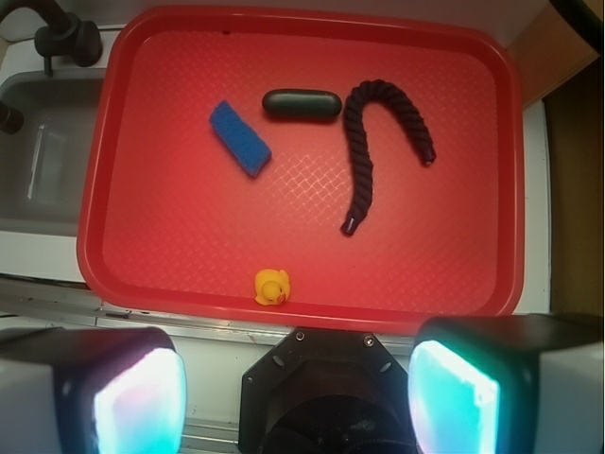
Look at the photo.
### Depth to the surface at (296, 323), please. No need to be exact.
Roughly 10 inches.

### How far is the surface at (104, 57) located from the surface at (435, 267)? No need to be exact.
I get 16 inches.

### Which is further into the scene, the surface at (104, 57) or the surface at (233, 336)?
the surface at (104, 57)

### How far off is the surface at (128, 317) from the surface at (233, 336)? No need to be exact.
roughly 4 inches

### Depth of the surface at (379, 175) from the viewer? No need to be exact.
That's 11 inches.

